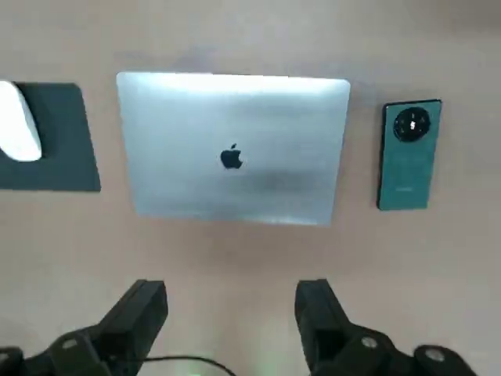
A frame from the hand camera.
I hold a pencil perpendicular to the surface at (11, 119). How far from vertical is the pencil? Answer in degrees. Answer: Approximately 7 deg.
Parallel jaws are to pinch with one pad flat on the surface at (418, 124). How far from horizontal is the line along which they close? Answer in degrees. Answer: Approximately 88 deg.
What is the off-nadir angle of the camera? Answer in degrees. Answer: Approximately 24 deg.
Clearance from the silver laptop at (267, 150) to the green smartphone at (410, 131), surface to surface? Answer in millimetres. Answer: Approximately 46 millimetres.
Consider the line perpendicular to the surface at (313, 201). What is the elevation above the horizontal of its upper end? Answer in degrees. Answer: Approximately 88 deg.
